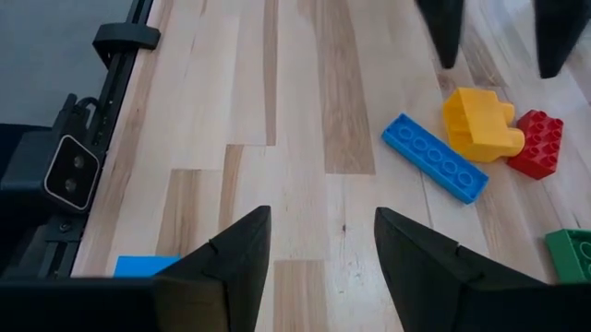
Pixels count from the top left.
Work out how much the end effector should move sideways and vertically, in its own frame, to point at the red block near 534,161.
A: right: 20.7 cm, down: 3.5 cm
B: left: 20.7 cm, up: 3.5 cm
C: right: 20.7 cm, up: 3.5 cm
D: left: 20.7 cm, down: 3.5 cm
A: right: 20.7 cm, down: 3.5 cm
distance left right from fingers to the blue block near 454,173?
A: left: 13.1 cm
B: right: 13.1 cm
B: right: 13.1 cm
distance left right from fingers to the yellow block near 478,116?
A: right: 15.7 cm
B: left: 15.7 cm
A: right: 15.7 cm
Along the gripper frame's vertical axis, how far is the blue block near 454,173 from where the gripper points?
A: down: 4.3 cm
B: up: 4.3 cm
A: down: 4.3 cm
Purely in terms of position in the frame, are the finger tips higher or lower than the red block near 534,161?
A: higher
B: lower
B: lower
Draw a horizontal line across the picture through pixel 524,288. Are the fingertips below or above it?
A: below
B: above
B: above
